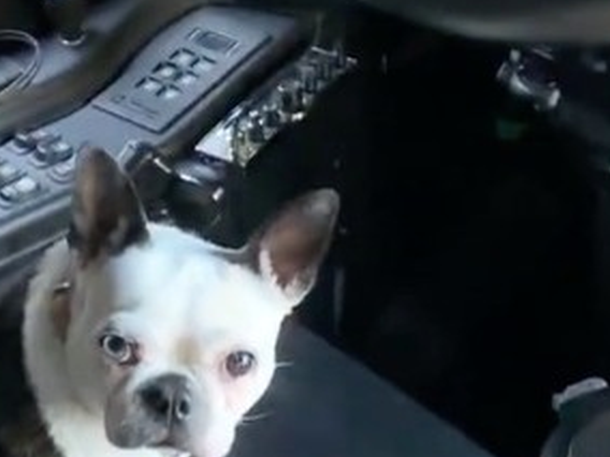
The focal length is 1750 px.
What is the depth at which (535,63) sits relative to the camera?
1500 millimetres

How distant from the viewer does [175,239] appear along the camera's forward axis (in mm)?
1125

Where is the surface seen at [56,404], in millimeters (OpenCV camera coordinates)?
(-160, 113, 1115)

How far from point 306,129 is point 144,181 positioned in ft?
0.74

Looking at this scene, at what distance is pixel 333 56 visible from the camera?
159cm

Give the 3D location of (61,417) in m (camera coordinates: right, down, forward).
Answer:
(-0.16, 0.12, 1.12)

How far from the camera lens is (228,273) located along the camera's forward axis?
1.10 meters

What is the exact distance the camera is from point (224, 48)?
5.07 ft

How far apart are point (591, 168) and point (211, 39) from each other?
1.15ft

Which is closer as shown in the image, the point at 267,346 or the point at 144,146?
the point at 267,346

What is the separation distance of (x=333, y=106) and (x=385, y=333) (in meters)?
0.35

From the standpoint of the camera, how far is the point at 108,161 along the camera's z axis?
1.07 metres

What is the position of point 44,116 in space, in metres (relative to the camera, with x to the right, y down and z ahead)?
(-0.22, -0.10, 1.48)

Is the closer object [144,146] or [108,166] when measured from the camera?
[108,166]

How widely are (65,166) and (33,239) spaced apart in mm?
78

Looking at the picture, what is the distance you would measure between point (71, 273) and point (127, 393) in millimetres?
117

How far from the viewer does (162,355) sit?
3.49 ft

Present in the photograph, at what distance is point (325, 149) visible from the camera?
5.39ft

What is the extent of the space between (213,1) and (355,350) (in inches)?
17.5

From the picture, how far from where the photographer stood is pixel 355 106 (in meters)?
1.67
